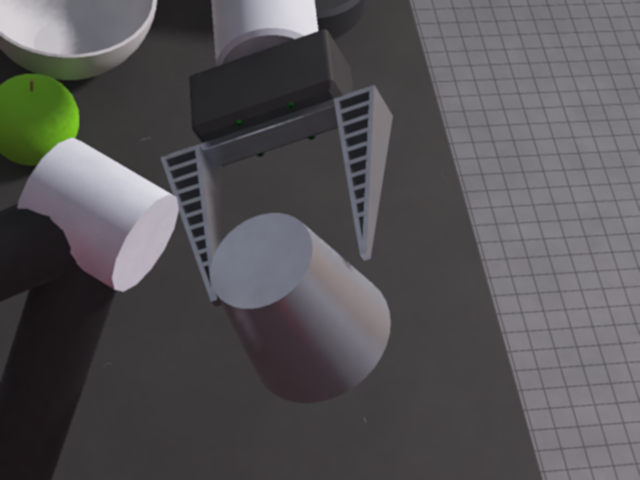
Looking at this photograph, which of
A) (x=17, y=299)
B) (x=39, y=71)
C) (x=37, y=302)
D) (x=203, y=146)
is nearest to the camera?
(x=37, y=302)

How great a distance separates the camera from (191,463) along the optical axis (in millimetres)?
1144

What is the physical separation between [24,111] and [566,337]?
1.198 meters

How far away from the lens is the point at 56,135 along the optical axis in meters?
1.252

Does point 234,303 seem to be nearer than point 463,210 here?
Yes

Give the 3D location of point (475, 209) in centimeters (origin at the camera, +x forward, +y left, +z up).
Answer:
(241.2, -21.6, 4.2)

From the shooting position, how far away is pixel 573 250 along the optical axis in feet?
7.828

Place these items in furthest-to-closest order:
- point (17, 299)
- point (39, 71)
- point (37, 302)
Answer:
point (39, 71), point (17, 299), point (37, 302)

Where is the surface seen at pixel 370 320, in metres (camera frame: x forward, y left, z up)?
(0.973, -0.028, -0.045)

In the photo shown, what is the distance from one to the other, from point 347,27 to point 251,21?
354 millimetres

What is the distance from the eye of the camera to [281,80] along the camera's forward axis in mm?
1038

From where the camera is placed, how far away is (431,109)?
4.499 feet

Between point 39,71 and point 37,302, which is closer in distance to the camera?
point 37,302

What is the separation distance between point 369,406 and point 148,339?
0.160m

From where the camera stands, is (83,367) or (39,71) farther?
(39,71)

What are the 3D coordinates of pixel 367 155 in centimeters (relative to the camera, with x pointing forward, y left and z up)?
(99.5, -2.7, 4.8)

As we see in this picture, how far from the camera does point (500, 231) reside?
2392mm

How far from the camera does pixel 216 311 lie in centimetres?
122.4

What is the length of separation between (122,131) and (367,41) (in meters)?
0.224

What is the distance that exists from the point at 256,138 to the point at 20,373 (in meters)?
0.211

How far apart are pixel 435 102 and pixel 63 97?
0.301 meters

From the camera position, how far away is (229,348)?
120.5cm

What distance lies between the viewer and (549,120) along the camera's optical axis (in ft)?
8.321
